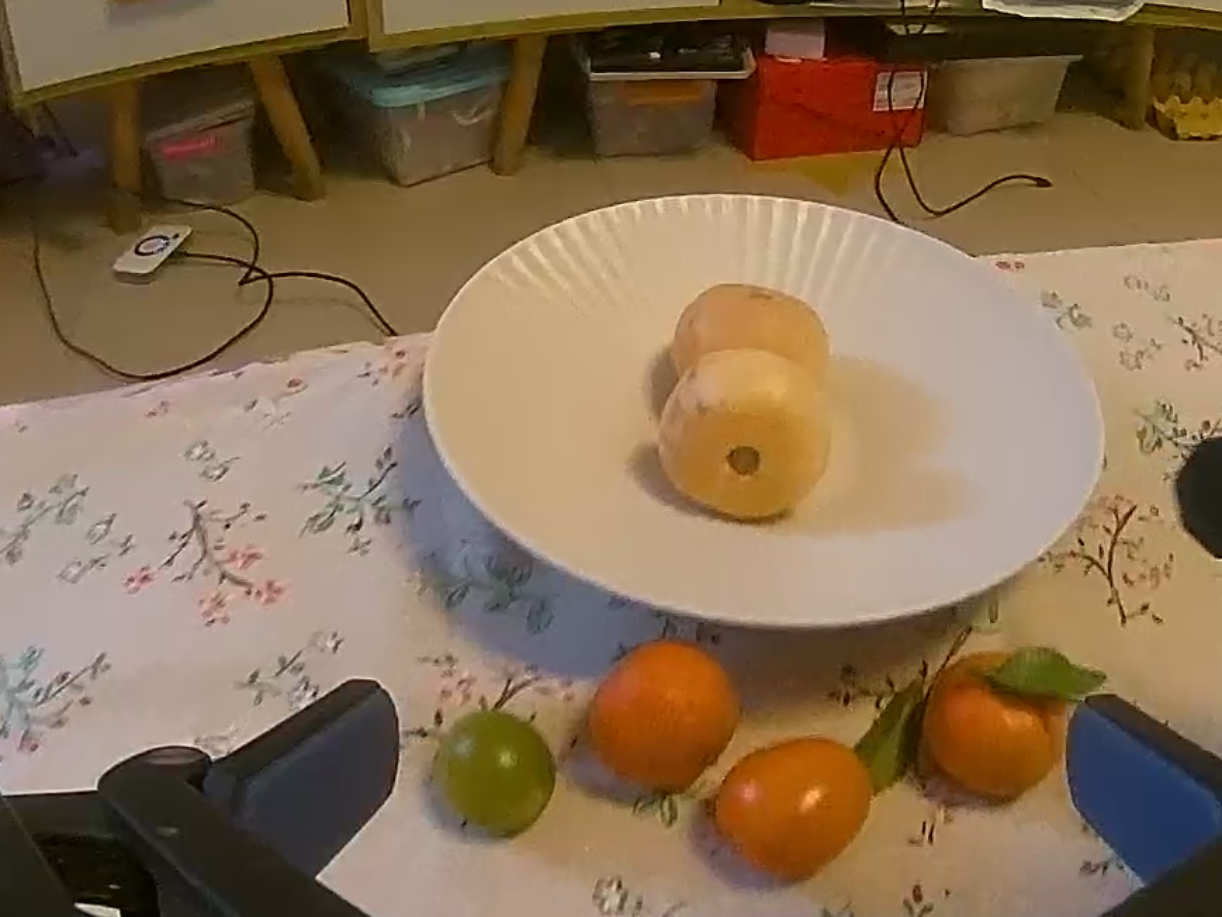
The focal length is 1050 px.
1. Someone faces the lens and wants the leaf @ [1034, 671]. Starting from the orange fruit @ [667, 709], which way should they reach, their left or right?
left
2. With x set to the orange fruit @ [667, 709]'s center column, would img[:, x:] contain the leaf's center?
yes
